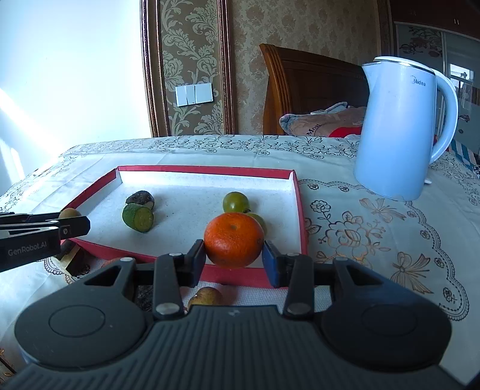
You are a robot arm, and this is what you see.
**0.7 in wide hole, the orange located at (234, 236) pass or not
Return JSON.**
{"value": false}

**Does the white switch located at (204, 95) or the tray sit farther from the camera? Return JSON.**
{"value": "white switch"}

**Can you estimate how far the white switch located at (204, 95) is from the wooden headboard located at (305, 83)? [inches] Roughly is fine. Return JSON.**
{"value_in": 26}

